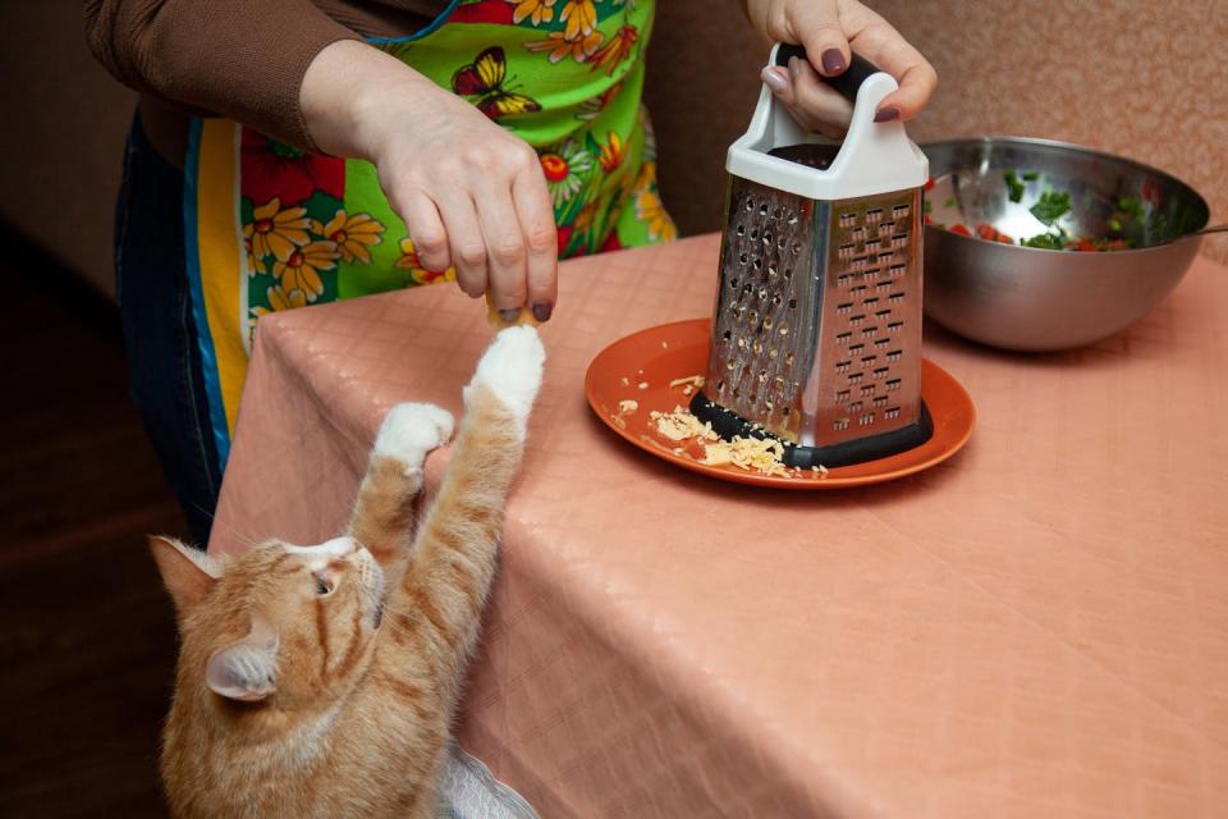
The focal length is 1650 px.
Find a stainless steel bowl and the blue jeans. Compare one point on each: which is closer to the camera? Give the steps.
Stainless steel bowl: pixel (1049, 275), depth ≈ 99.5 cm
Blue jeans: pixel (165, 329), depth ≈ 118.6 cm
Compare the depths: 99.5 < 118.6
Closer: stainless steel bowl
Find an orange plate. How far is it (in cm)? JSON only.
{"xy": [692, 357], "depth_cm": 101.5}
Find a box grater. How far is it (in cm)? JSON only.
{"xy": [821, 283], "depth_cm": 88.3}
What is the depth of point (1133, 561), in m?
0.863
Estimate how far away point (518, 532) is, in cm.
88.3
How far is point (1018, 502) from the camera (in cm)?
90.2
